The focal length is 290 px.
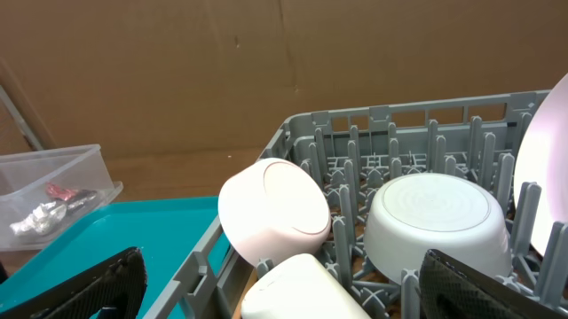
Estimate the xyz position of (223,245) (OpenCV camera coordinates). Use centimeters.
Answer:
(-7.7, 11.6, 38.0)

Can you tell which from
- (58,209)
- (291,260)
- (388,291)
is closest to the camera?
(291,260)

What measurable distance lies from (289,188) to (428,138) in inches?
10.71

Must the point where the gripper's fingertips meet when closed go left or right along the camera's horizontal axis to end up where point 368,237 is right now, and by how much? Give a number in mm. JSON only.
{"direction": "right", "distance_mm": 78}

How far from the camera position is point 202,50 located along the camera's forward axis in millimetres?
602

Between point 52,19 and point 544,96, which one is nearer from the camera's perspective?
point 544,96

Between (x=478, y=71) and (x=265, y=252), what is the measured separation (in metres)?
0.510

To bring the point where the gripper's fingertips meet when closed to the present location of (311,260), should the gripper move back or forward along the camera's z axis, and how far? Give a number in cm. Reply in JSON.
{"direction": "forward", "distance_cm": 9.2}

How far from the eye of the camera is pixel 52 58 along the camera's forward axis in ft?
2.317

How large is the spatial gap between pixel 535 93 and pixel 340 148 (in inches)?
10.75

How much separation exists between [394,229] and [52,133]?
0.976 m

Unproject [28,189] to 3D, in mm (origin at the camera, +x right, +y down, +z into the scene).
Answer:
(-376, 46, 425)

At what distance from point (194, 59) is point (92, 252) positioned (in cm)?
41.1

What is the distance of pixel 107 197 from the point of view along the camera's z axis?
56.8 centimetres

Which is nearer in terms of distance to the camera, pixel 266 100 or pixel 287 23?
pixel 287 23

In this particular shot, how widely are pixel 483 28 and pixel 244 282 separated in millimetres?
540

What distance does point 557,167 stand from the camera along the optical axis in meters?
0.263

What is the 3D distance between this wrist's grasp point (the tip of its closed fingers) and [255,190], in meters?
0.150

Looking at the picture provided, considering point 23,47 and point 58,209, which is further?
point 23,47

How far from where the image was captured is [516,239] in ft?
0.834

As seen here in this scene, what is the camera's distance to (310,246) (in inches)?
9.58

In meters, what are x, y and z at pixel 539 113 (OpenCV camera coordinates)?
(0.255, -0.044, 0.282)

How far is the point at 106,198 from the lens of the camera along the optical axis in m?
0.564

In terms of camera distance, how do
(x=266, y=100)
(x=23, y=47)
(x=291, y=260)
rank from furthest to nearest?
(x=23, y=47), (x=266, y=100), (x=291, y=260)

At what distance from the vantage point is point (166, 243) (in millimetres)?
411

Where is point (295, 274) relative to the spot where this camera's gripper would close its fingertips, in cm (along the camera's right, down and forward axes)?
(0.9, 3.9, 8.7)

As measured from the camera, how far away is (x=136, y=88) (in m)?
0.685
